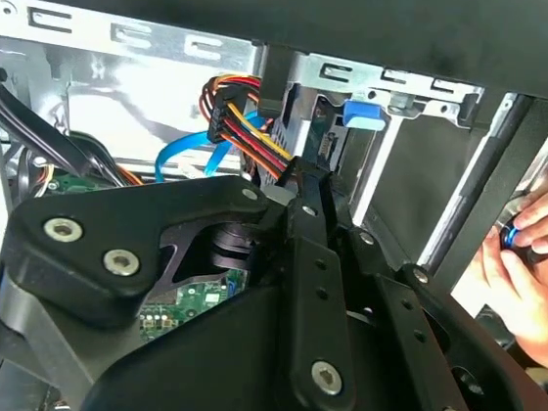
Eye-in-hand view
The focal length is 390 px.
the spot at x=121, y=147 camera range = 31.9 cm
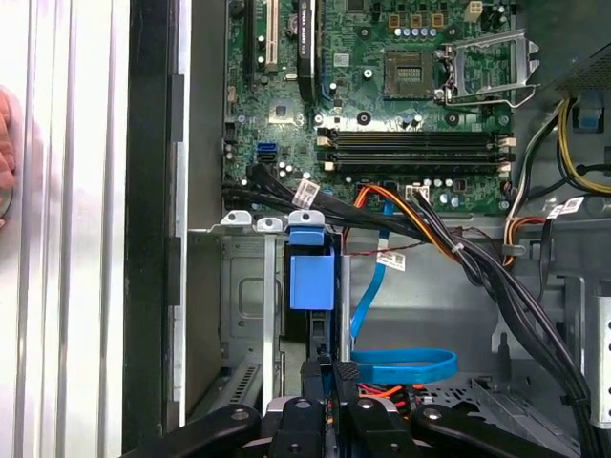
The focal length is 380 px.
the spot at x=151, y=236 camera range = 17.2 cm
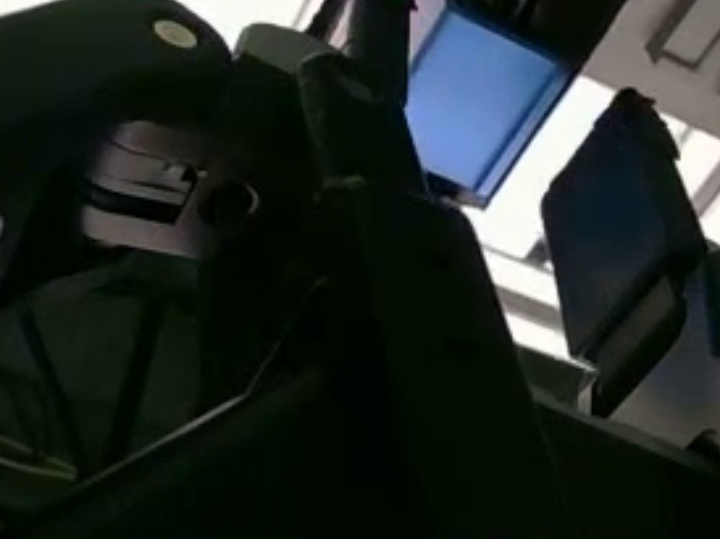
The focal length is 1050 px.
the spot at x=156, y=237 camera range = 10.9 cm
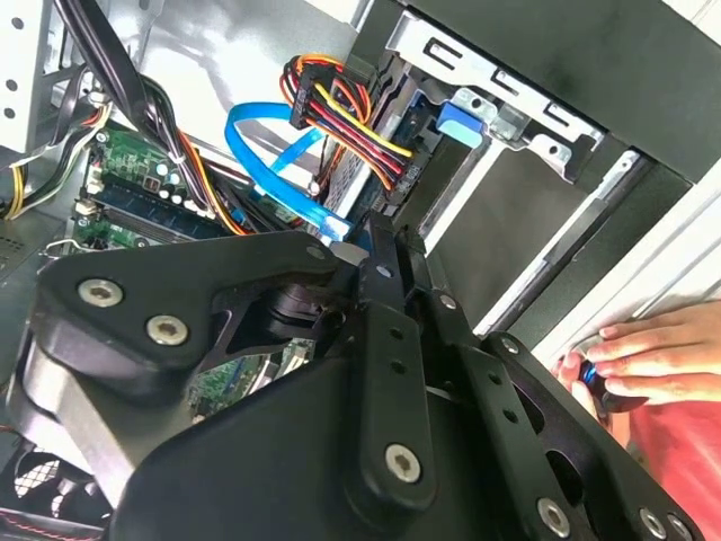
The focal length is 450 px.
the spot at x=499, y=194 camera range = 27.6 cm
